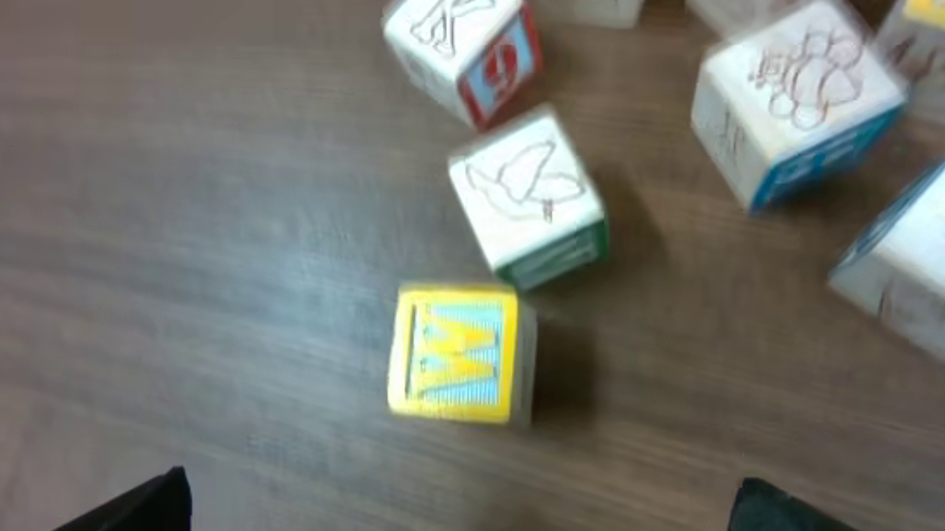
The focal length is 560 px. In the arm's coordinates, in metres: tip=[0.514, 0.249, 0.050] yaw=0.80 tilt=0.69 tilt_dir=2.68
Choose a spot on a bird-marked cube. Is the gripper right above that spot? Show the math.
Bird-marked cube: pixel (530, 194)
Where the gripper would land: (514, 476)
Gap right in the image ≈ 0.009 m
Gap up in the image ≈ 0.068 m
Image right, in the arm's axes = (cos(yaw), sin(yaw)) = (cos(0.80), sin(0.80)) = (0.697, 0.717)
Image up, in the arm's axes = (-sin(yaw), cos(yaw)) = (-0.717, 0.697)
Move = gap right · image right + gap up · image up = 0.009 · (0.697, 0.717) + 0.068 · (-0.717, 0.697) = (-0.042, 0.054) m
Target = tip + move = (0.514, 0.249) + (-0.042, 0.054) = (0.472, 0.303) m
Distance to move = √((-0.042)² + 0.054²) = 0.068 m
Lined up (within 0.02 m)? 0.068 ≥ 0.02, so no
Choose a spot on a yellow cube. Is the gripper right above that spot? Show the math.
Yellow cube: pixel (464, 350)
Where the gripper would land: (514, 476)
Gap right in the image ≈ -0.007 m
Gap up in the image ≈ 0.031 m
Image right, in the arm's axes = (cos(yaw), sin(yaw)) = (cos(0.80), sin(0.80)) = (0.697, 0.717)
Image up, in the arm's axes = (-sin(yaw), cos(yaw)) = (-0.717, 0.697)
Move = gap right · image right + gap up · image up = -0.007 · (0.697, 0.717) + 0.031 · (-0.717, 0.697) = (-0.027, 0.017) m
Target = tip + move = (0.514, 0.249) + (-0.027, 0.017) = (0.487, 0.266) m
Distance to move = √((-0.027)² + 0.017²) = 0.032 m
Lined up (within 0.02 m)? 0.032 ≥ 0.02, so no
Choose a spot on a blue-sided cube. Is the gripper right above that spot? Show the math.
Blue-sided cube: pixel (795, 95)
Where the gripper would land: (514, 476)
Gap right in the image ≈ 0.068 m
Gap up in the image ≈ 0.084 m
Image right, in the arm's axes = (cos(yaw), sin(yaw)) = (cos(0.80), sin(0.80)) = (0.697, 0.717)
Image up, in the arm's axes = (-sin(yaw), cos(yaw)) = (-0.717, 0.697)
Move = gap right · image right + gap up · image up = 0.068 · (0.697, 0.717) + 0.084 · (-0.717, 0.697) = (-0.013, 0.107) m
Target = tip + move = (0.514, 0.249) + (-0.013, 0.107) = (0.501, 0.356) m
Distance to move = √((-0.013)² + 0.107²) = 0.108 m
Lined up (within 0.02 m)? 0.108 ≥ 0.02, so no
